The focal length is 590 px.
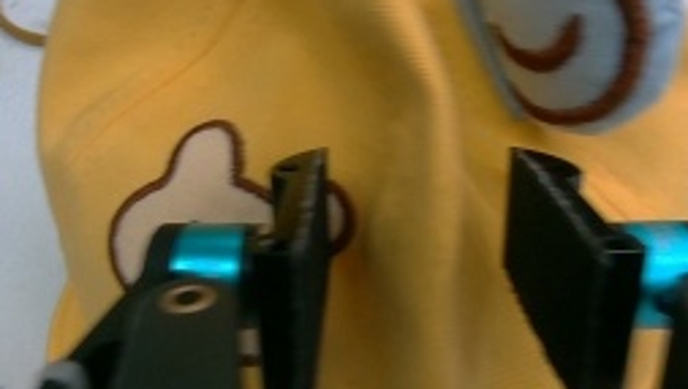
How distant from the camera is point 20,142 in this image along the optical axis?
22.8 cm

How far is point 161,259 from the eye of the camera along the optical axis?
0.078m

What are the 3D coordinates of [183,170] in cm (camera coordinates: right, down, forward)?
(-3.2, -0.5, 12.0)

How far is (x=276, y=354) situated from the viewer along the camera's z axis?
0.252ft

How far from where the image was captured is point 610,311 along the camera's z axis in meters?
0.073

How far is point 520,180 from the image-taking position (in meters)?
0.096

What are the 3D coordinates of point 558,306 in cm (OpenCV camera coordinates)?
(3.0, 1.5, 8.2)

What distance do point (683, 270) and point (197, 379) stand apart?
0.193 ft

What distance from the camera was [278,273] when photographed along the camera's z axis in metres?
0.074

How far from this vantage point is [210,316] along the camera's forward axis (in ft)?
0.213

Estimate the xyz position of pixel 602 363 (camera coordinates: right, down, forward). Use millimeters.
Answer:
(33, 21, 75)

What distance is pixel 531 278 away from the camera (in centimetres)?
9.2

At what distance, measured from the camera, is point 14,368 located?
0.168m
